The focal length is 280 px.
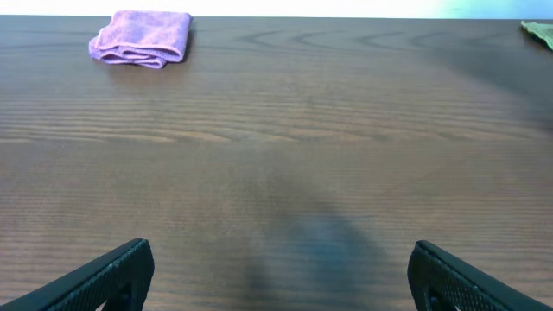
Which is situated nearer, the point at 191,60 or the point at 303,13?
the point at 191,60

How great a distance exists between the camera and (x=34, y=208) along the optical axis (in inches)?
9.81

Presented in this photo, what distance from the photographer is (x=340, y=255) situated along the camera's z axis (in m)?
0.225

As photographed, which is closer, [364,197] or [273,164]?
[364,197]

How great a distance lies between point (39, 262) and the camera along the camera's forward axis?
0.217 m

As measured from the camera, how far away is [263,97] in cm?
36.7

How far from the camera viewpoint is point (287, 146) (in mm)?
307

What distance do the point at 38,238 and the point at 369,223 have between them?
27.9 centimetres

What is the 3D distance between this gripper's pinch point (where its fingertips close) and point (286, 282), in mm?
131

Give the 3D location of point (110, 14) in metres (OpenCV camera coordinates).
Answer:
(-0.333, -0.280, 0.547)

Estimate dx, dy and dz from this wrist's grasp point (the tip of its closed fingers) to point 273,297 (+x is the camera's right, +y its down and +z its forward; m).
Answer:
(-0.003, 0.069, 0.108)

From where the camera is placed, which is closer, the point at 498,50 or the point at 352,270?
the point at 352,270

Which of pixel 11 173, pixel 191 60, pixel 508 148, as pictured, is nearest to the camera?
pixel 11 173

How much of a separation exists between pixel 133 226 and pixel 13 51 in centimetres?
42.5

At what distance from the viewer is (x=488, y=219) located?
0.249 m

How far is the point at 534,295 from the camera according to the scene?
20.7 cm

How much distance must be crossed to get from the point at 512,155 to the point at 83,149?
0.467 m

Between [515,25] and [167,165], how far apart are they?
68.1 cm

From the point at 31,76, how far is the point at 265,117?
0.346 m

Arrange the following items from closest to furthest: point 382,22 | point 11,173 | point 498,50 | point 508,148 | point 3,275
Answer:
point 3,275 < point 11,173 < point 508,148 < point 498,50 < point 382,22

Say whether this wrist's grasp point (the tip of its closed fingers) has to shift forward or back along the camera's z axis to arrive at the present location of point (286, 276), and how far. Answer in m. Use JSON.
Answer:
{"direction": "forward", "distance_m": 0.119}

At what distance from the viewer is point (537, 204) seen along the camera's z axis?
262 mm

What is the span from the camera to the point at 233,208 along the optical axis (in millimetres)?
253

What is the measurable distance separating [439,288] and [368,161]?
0.223 m

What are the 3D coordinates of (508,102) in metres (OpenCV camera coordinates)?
(0.306, -0.072, 0.370)

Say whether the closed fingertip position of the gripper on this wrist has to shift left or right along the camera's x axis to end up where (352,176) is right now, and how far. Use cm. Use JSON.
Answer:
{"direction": "right", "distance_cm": 7.4}

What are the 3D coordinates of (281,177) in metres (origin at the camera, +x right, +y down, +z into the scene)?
(0.002, 0.021, 0.278)
